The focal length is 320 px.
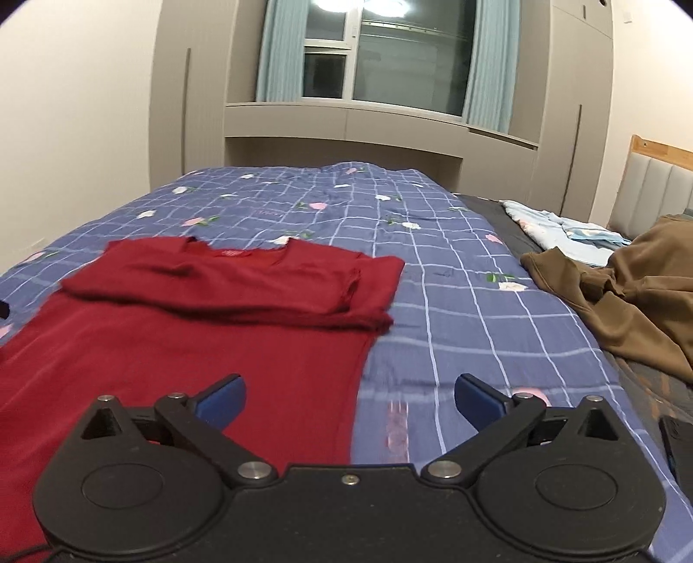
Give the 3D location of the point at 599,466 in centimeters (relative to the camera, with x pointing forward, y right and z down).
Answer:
(4.6, 5.2, 3.5)

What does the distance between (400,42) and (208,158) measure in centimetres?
167.3

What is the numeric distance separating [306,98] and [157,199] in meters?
1.706

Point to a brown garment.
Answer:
(628,299)

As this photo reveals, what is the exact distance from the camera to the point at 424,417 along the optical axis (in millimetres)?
224

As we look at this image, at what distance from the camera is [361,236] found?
1.791 ft

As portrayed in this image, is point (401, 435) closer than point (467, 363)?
Yes

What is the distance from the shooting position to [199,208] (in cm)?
68.0

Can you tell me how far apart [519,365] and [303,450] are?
0.716 ft

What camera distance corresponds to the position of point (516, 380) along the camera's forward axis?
26.0 centimetres

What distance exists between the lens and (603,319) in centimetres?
39.8

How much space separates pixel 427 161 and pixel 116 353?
188.0 cm

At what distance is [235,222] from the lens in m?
0.604

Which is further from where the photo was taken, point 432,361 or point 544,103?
point 544,103

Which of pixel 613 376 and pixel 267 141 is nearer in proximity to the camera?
pixel 613 376

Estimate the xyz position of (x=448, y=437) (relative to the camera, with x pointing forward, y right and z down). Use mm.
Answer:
(206, 69, 98)

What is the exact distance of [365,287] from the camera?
350 millimetres

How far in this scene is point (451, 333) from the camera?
0.318 metres
